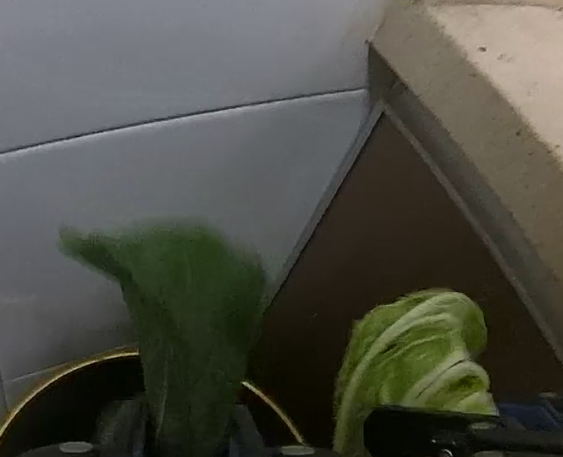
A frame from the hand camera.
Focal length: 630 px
Query: How far away from the viewer does the dark green leaf seen at <195, 337> sit?
A. 83 mm B. 129 mm
Result: B
Query: From this vantage point, how far off is pixel <54, 287>?
A. 359 mm B. 645 mm C. 1160 mm D. 2086 mm
Result: A
Query: Which is at a greater distance from the camera, pixel <409, 11> or pixel <58, 319>?
A. pixel <58, 319> B. pixel <409, 11>
Result: A
Query: How far back from the lens is pixel <218, 206>?
A. 377 mm B. 656 mm
Result: A
Query: what is distance of pixel <315, 130> to the camera
A. 208 mm B. 363 mm C. 119 mm
Result: B
Query: Pixel <325, 184> closer than 700 mm to the lens?
A. No B. Yes
Result: B
